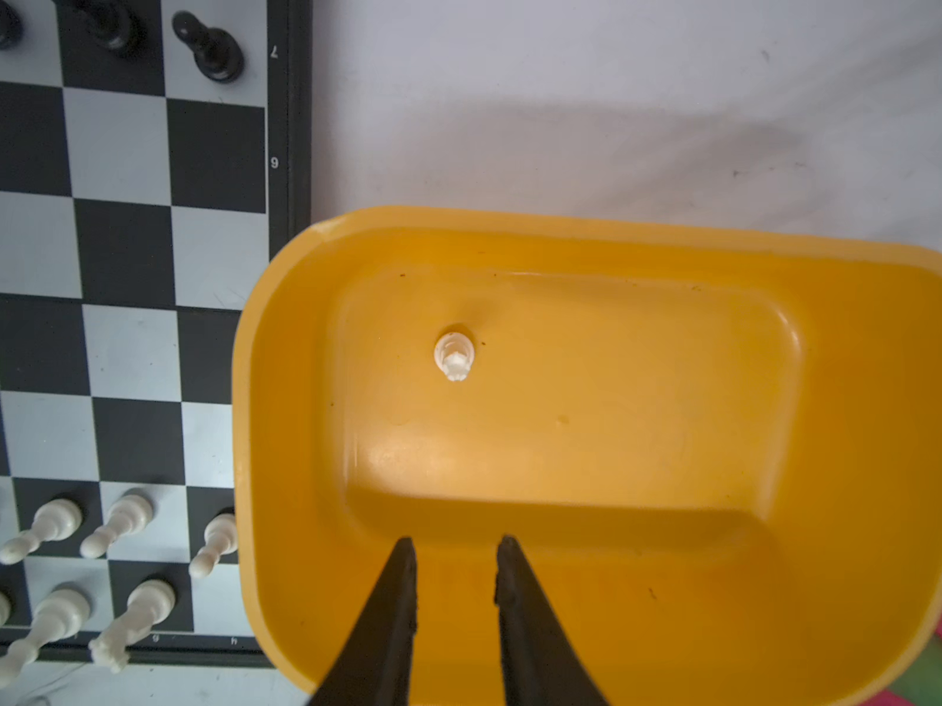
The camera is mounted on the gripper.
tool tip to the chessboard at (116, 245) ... 16.2 centimetres
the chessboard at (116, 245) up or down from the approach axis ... up
